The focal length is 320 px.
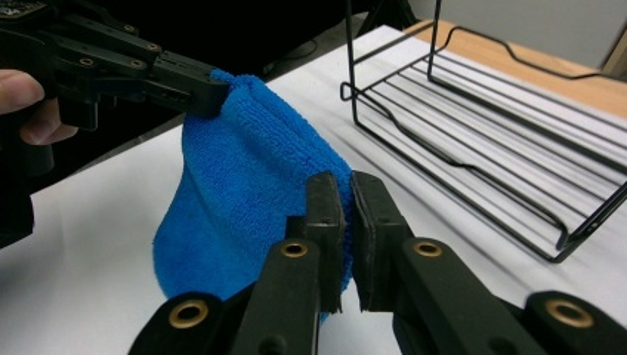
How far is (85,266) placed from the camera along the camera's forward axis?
25.3 cm

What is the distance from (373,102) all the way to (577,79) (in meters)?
0.219

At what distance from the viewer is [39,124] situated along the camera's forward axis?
179 millimetres

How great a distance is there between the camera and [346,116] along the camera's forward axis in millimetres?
334

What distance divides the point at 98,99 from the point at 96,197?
0.600ft

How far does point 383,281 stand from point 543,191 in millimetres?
227

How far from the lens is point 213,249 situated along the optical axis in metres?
0.178

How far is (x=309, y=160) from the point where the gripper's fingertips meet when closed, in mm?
17

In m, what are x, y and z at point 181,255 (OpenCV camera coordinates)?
(-0.077, 0.046, 0.188)

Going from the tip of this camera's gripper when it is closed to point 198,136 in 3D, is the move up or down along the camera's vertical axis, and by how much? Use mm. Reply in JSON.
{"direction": "up", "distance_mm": 30}

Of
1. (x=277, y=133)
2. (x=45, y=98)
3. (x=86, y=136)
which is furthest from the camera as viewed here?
(x=86, y=136)

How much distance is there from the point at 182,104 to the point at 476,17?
1.534 m

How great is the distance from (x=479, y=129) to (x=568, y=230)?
11.2cm

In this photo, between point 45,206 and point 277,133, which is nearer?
point 277,133

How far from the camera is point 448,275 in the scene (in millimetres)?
61

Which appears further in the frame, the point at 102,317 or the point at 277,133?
the point at 102,317

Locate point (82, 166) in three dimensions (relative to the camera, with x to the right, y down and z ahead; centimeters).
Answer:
(-93.4, -4.4, 129.1)

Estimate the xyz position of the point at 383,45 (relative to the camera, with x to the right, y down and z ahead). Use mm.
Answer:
(88, -163, 396)

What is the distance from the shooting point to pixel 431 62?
33.4 centimetres

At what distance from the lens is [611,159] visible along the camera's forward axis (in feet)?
0.832

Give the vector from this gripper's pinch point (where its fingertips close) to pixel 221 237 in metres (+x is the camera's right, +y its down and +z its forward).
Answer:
(-0.058, 0.026, 0.061)

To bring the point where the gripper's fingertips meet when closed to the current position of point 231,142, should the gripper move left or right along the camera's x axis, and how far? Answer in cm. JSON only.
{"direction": "left", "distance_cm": 5.1}

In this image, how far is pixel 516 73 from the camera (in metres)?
0.370

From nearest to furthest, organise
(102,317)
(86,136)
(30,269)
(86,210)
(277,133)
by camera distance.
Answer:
(277,133), (102,317), (30,269), (86,210), (86,136)

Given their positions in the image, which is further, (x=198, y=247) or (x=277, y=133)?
(x=198, y=247)

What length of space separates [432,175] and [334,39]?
1461 mm

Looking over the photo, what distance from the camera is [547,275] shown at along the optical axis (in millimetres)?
201
